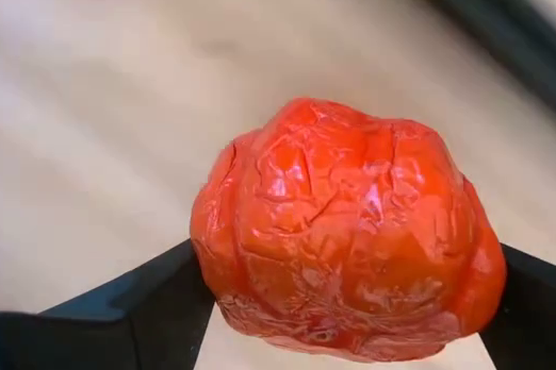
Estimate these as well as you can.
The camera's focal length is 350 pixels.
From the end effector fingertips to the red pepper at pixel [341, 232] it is 4.4 centimeters.
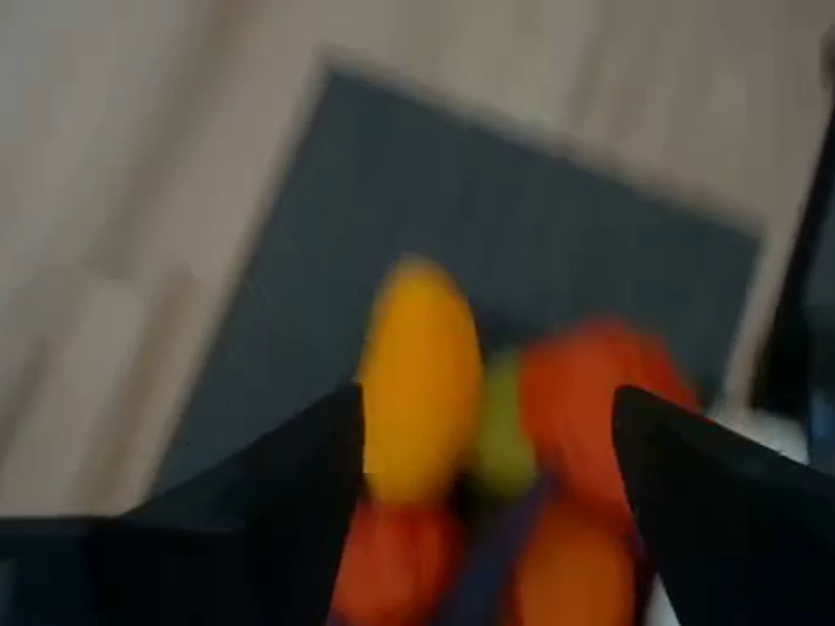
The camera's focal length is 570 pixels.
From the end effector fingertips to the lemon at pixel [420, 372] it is 12.4 centimeters.
